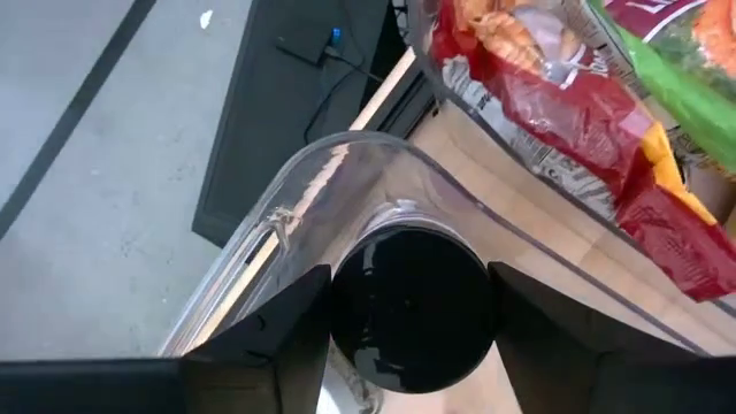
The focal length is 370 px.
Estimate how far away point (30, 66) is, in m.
1.192
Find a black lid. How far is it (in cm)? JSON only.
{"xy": [408, 311], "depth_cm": 9.3}
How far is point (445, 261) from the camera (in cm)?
9.2
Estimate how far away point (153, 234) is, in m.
1.030
